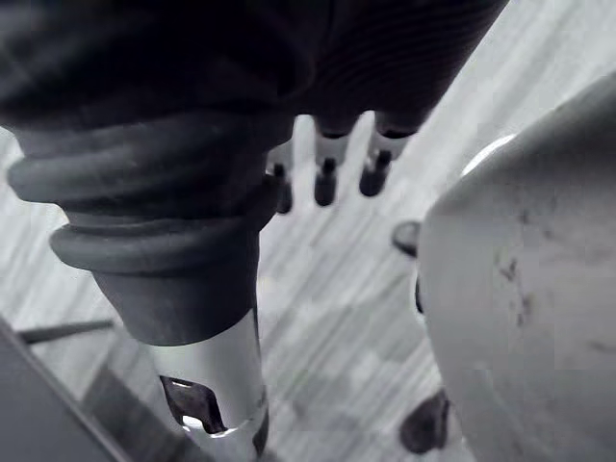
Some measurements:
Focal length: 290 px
Query: Say which is nearer to the lens: the spot at pixel <34, 214> or the spot at pixel <572, 112>.
Result: the spot at pixel <572, 112>
Query: What's farther from the viewpoint: the spot at pixel <112, 98> or the spot at pixel <496, 261>?
Result: the spot at pixel <496, 261>
Query: depth of the spot at pixel <278, 133>
Result: 6.6 cm
Query: Need to know the nearer one: the spot at pixel <500, 405> or the spot at pixel <604, 383>.
Result: the spot at pixel <604, 383>
Query: Any idea how far the spot at pixel <112, 98> is from the spot at pixel <604, 383>?
Result: 9.8 cm
Query: Estimate the real-world distance between the spot at pixel <278, 133> and the spot at pixel <572, 112>.
Result: 9.1 cm
